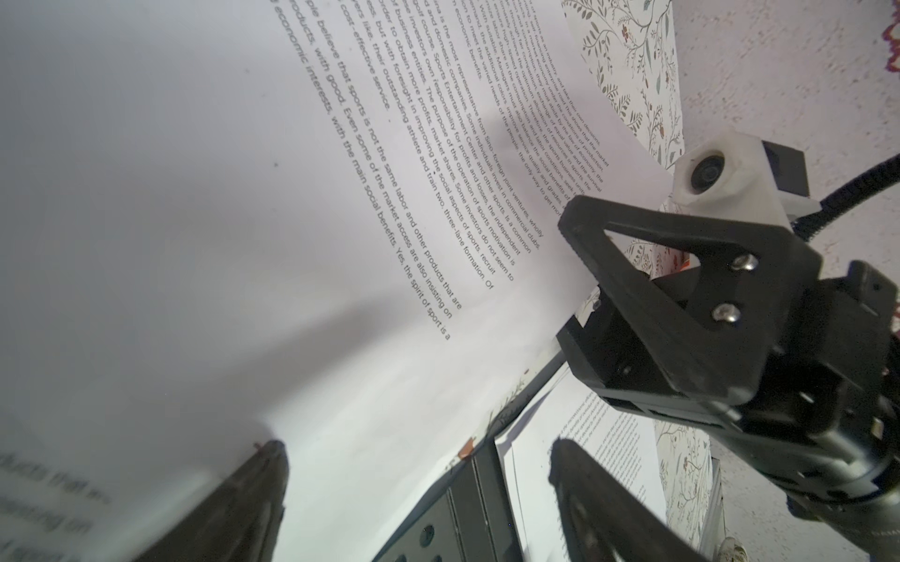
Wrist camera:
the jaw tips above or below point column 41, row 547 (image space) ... above
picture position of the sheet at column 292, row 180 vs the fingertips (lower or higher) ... higher
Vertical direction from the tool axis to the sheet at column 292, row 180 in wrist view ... up
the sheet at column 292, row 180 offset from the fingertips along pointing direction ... 42 mm
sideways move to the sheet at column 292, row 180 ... left 41 mm
